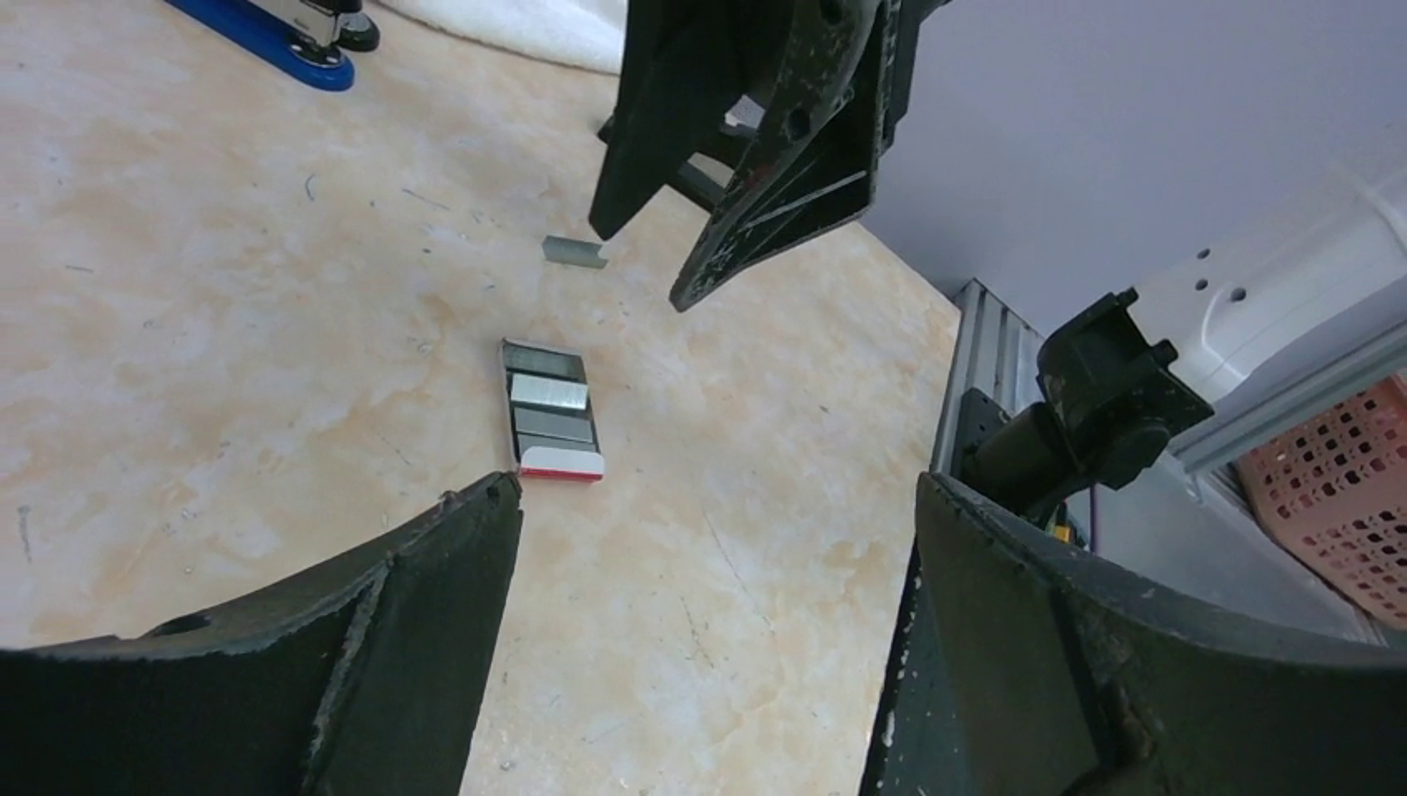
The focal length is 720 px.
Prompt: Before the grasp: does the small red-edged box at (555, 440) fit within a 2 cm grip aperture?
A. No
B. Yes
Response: A. No

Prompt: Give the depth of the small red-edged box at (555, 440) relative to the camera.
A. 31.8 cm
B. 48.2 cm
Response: A. 31.8 cm

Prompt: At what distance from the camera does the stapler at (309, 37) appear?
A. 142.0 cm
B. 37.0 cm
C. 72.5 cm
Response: B. 37.0 cm

